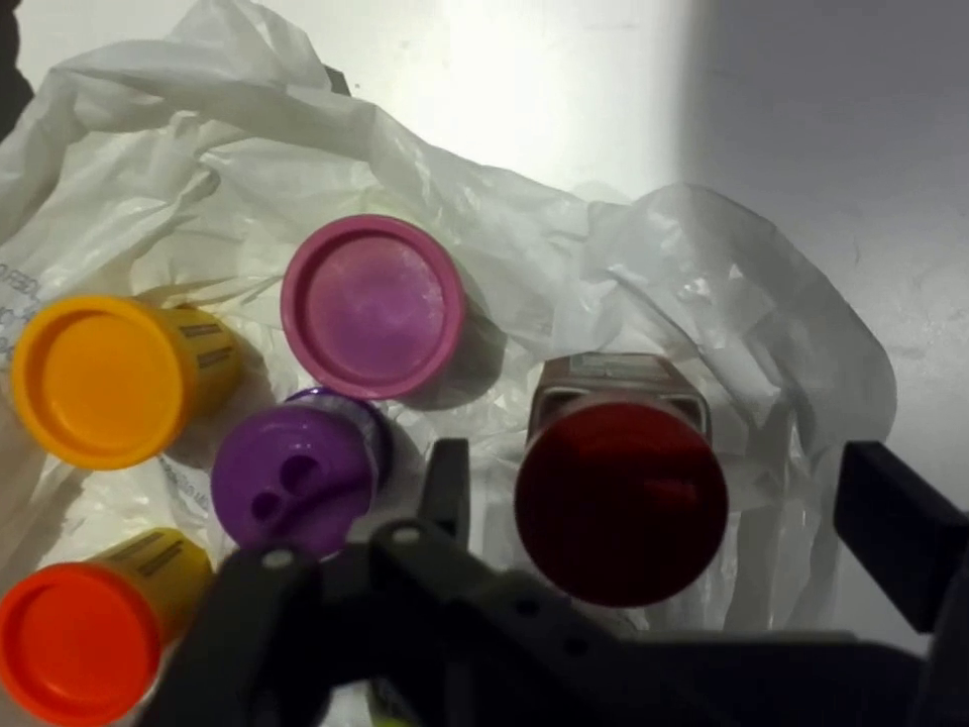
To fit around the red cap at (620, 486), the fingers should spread 43 millimeters.
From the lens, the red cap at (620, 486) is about 149 millimeters away.
